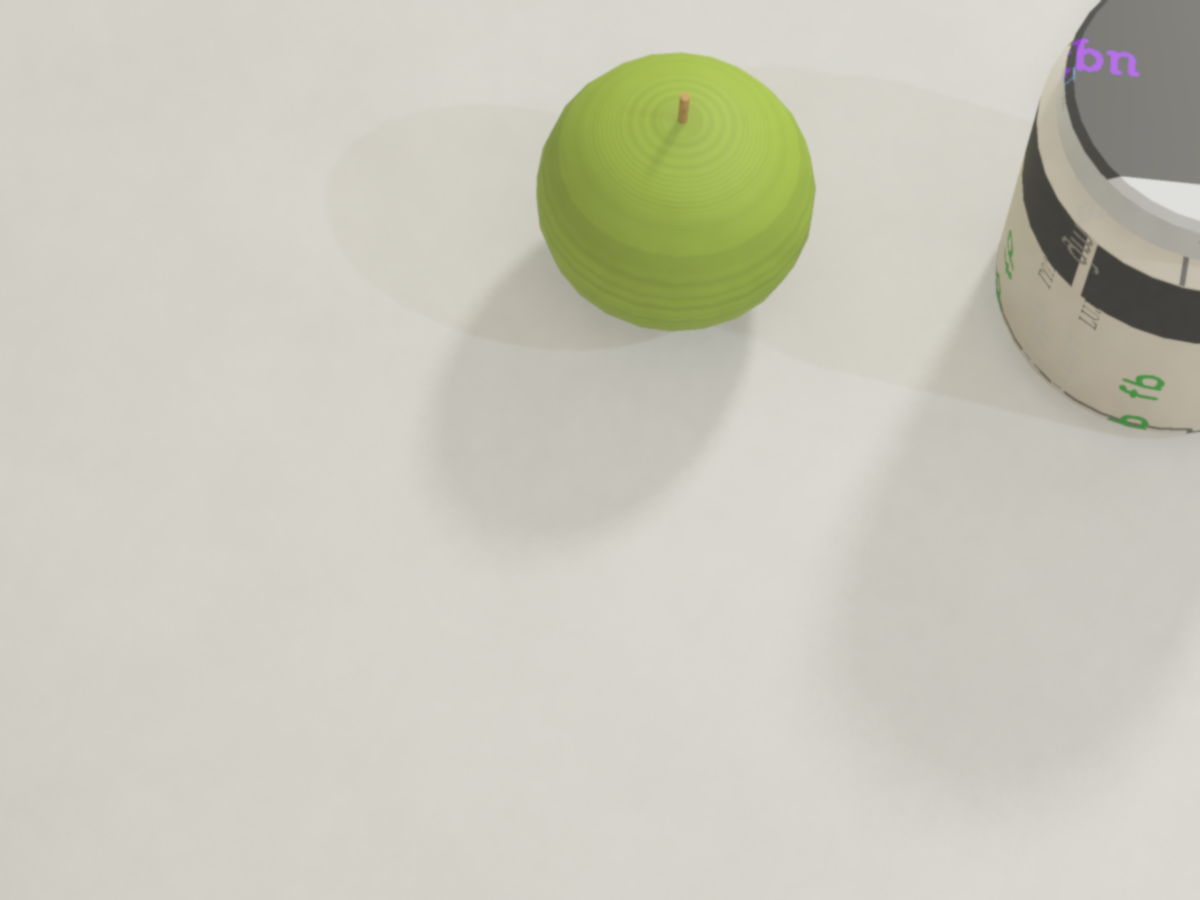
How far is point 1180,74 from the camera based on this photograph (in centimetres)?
71.6

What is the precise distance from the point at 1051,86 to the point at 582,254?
123 mm

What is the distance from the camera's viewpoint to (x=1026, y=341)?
0.776m

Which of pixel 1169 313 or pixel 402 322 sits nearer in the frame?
pixel 1169 313

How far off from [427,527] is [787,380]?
0.338 feet

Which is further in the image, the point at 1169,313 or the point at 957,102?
the point at 957,102

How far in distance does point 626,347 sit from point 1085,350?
120 mm

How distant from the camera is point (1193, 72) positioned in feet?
2.350

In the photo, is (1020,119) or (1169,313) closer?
(1169,313)

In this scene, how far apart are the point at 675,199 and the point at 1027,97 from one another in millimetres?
140

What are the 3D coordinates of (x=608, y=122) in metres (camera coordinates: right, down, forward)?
(0.002, -0.081, 0.745)

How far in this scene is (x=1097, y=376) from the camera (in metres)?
0.760

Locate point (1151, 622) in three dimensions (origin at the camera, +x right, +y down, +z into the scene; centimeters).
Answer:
(13.9, 4.3, 75.4)

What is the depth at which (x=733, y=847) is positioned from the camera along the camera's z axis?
0.723 m

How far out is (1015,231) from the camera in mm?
762

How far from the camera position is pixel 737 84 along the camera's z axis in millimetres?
753

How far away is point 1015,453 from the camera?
2.545ft

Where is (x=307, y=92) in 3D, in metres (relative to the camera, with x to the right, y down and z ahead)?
(-0.080, -0.098, 0.822)

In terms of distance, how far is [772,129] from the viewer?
749mm

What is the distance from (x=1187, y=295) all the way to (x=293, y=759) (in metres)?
0.243

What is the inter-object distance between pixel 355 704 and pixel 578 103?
0.528 feet
